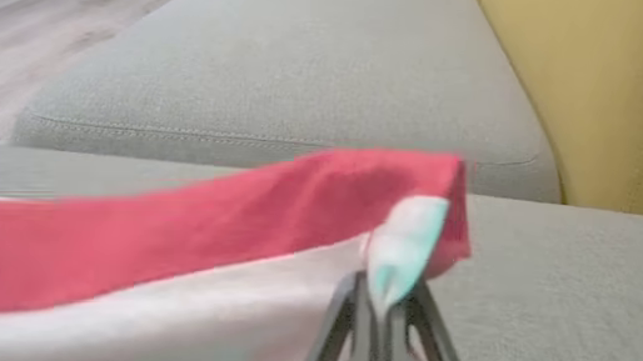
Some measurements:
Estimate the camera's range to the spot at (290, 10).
About 35.8 in.
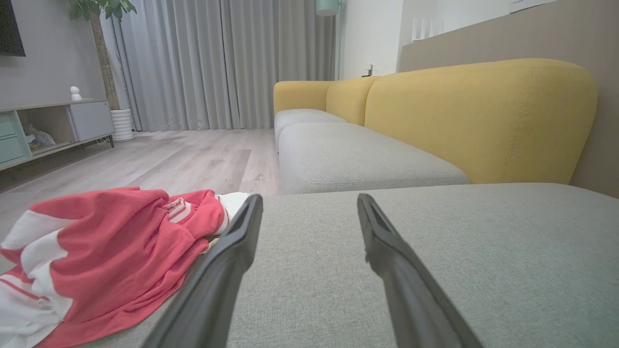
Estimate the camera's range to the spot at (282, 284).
About 9.9 in.
